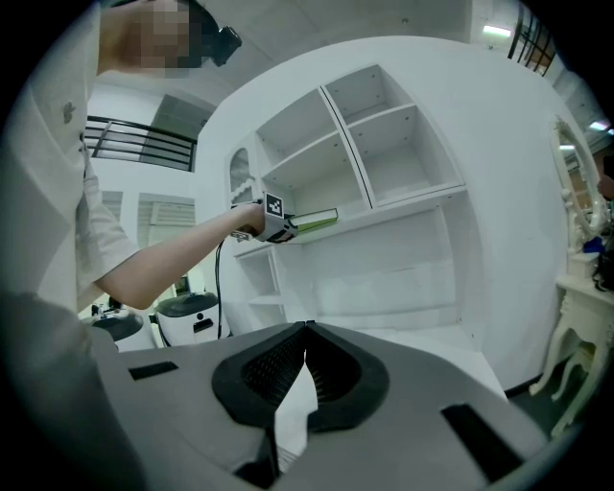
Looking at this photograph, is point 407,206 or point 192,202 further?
point 192,202

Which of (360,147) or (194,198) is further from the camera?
(194,198)

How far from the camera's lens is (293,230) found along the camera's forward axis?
0.370m

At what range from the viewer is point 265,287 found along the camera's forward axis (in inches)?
32.89

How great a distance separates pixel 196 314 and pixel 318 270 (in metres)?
0.989

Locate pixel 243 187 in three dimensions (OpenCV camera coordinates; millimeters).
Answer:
(-322, -293, 668)

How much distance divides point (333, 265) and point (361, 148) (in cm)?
55.4

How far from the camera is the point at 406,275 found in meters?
0.550

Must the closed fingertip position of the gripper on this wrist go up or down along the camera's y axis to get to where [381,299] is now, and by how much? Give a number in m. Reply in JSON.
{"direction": "down", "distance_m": 0.197}

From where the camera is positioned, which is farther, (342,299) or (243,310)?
(243,310)

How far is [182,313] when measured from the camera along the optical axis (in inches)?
31.68

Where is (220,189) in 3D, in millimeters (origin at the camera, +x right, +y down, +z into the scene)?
(-906, -586, 1326)

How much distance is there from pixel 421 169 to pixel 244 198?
83.4 centimetres

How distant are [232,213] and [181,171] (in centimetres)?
244.5

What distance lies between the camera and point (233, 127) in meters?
1.231

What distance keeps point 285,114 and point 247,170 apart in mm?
347

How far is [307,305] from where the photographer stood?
2.301 ft

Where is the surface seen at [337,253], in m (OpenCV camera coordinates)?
(0.149, 0.040, 0.708)

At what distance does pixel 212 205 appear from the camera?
1427 millimetres

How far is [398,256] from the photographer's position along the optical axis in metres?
0.567

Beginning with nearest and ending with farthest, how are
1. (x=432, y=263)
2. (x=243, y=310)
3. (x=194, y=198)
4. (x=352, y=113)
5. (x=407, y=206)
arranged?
1. (x=407, y=206)
2. (x=432, y=263)
3. (x=352, y=113)
4. (x=243, y=310)
5. (x=194, y=198)

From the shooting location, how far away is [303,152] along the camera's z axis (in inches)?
20.22

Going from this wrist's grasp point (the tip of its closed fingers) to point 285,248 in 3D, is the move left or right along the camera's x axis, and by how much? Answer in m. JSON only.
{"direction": "left", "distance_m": 0.092}

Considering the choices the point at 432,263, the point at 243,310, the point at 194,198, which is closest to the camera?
the point at 432,263

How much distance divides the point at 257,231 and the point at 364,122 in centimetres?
49.8

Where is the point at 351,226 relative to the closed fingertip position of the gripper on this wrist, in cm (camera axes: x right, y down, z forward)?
(18.5, -12.8, 45.8)

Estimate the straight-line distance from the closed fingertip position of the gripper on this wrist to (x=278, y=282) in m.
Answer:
0.495
